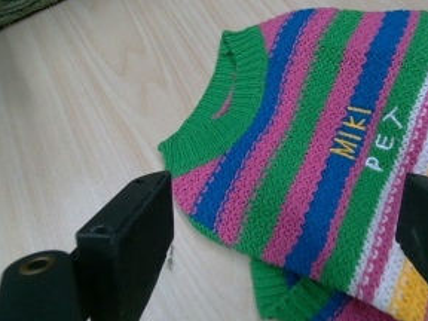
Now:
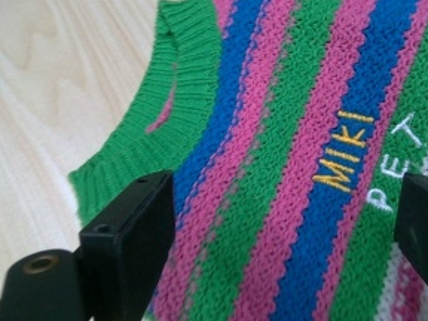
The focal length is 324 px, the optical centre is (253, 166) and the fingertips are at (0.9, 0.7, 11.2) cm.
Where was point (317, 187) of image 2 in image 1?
[332, 156]
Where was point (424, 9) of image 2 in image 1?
[405, 41]
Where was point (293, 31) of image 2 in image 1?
[318, 54]
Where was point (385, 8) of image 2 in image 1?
[380, 40]
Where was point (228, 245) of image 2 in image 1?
[270, 191]
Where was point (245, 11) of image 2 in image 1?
[285, 39]
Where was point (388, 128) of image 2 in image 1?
[381, 117]
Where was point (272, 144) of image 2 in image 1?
[301, 128]
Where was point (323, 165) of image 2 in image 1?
[336, 142]
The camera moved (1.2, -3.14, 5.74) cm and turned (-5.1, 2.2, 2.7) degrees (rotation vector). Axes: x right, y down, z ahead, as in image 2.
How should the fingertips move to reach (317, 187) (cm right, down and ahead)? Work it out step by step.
Match in image 1: (332, 156)
Lens distortion: small
Without the rotation = (332, 156) rotated by (5.1, -2.2, -2.7) degrees = (318, 124)
Disparity in y = 124 - 187 = -63 px
Pixels from centre = 124 - 166 = -42 px
Depth = (focal length × move down - pixels from centre × move ahead) / disparity = (324 × (-3.14) - (-42) × 5.74) / (-63) = (-1017.36 - (-241.08)) / (-63) = -776.28 / (-63) = 12.3 cm
Right of the camera = (x - centre x) × depth / focal length = (317 - 253) × 12.3 / 324 = 2.4 cm
Down from the camera = (y - centre y) × depth / focal length = (187 - 166) × 12.3 / 324 = 0.8 cm
From the fingertips = (right, down, depth) - fingertips = (2.4, 0.8, 12.3) - (0.9, 0.7, 11.2) = (1.5, 0.1, 1.1) cm
Between the fingers? maybe
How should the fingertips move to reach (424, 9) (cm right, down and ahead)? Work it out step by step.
Match in image 1: (405, 41)
Lens distortion: small
Without the rotation = (405, 41) rotated by (5.1, -2.2, -2.7) degrees = (389, 2)
Disparity in x = 389 - 424 = -35 px
Pixels from centre = 389 - 253 = 136 px
Depth = (focal length × move right - pixels from centre × move ahead) / disparity = (324 × 1.2 - 136 × 5.74) / (-35) = (388.8 - 780.64) / (-35) = -391.84 / (-35) = 11.2 cm
Right of the camera = (x - centre x) × depth / focal length = (424 - 253) × 11.2 / 324 = 5.9 cm
Down from the camera = (y - centre y) × depth / focal length = (9 - 166) × 11.2 / 324 = -5.4 cm
From the fingertips = (right, down, depth) - fingertips = (5.9, -5.4, 11.2) - (0.9, 0.7, 11.2) = (5.0, -6.1, 0.0) cm
Between the fingers? no
